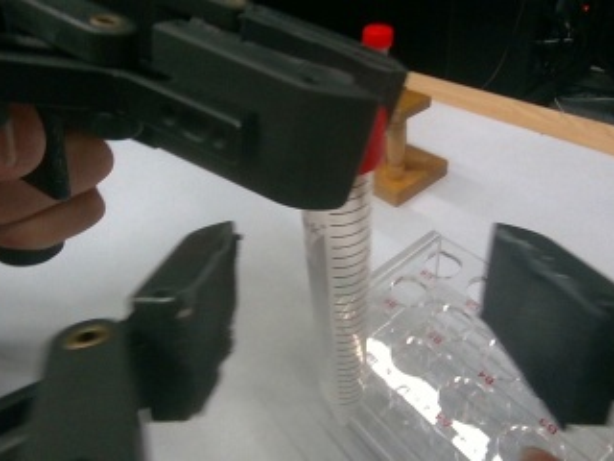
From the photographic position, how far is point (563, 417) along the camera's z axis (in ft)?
0.287

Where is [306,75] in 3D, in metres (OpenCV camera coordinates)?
(0.000, -0.021, 0.056)

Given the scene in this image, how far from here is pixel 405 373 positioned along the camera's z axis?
157 millimetres

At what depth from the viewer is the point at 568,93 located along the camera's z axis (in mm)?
1736

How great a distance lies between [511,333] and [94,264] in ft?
1.069

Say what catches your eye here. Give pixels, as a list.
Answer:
- clear rack [449, 383]

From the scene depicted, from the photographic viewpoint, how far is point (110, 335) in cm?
7.8

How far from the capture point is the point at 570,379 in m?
0.085

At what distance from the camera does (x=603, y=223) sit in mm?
300

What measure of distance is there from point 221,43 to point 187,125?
12 millimetres

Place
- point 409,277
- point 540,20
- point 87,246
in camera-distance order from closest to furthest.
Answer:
point 409,277 → point 87,246 → point 540,20

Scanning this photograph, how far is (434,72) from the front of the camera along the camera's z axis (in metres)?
1.544

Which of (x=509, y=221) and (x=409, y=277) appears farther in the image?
(x=509, y=221)

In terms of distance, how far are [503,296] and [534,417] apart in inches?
2.38

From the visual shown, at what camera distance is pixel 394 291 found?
0.618 feet

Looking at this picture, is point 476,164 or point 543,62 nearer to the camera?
point 476,164

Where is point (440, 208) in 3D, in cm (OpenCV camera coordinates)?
(11.0, -1.8, 33.8)

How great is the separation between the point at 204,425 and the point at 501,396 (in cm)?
15.5
